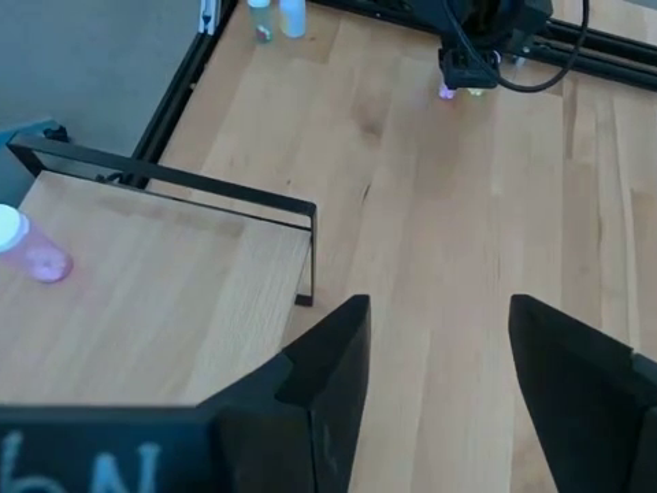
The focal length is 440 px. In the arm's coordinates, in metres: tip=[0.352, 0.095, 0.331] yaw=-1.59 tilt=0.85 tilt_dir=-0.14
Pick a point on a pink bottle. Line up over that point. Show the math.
Pink bottle: pixel (11, 236)
Spot straight below the gripper: (351, 429)
Offset right in the image ≈ -0.197 m
Offset up in the image ≈ 0.074 m
Image right, in the arm's axes = (cos(yaw), sin(yaw)) = (cos(-1.59), sin(-1.59)) = (-0.019, -1.000)
Image up, in the arm's axes = (-sin(yaw), cos(yaw)) = (1.000, -0.019)
Move = offset right * image right + offset up * image up = -0.197 * (-0.019, -1.000) + 0.074 * (1.000, -0.019) = (0.078, 0.196) m
New position = tip + move = (0.352, 0.095) + (0.078, 0.196) = (0.430, 0.291) m
Length of the move = sqrt(0.078^2 + 0.196^2) = 0.211 m
Lined up before moving (within 0.02 m)? 0.211 >= 0.02, so no
